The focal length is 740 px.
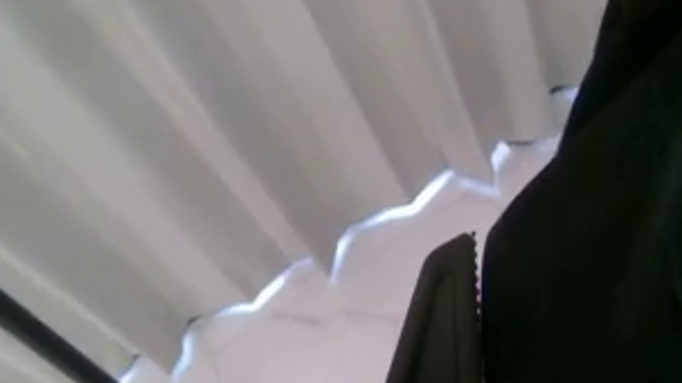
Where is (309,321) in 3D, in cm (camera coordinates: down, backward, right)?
(27.4, -153.2, -6.3)

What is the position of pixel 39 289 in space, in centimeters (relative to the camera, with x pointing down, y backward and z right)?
(17.4, -131.6, -51.8)

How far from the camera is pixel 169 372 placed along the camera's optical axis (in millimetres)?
1553

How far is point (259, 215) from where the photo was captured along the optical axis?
142.6 centimetres

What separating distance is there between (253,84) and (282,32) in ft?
0.324

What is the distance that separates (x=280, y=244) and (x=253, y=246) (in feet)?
0.199

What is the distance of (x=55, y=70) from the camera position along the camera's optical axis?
1102 mm

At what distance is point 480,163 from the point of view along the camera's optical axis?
5.010 ft

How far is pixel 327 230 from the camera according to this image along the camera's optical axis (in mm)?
1550

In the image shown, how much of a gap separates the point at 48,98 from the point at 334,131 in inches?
18.86

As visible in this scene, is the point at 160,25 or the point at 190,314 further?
the point at 190,314

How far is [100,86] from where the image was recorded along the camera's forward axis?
3.751 ft

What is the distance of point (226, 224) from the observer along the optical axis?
4.587 feet

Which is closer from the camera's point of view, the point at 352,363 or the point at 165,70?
the point at 165,70

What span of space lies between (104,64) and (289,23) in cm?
28.2

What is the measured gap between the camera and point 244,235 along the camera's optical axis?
1438mm

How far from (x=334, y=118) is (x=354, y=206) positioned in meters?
0.244

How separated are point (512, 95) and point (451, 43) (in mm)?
224

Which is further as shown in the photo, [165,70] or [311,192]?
[311,192]

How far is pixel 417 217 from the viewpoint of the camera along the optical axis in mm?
1583

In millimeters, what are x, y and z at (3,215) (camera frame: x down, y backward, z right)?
(42, -1201, -521)
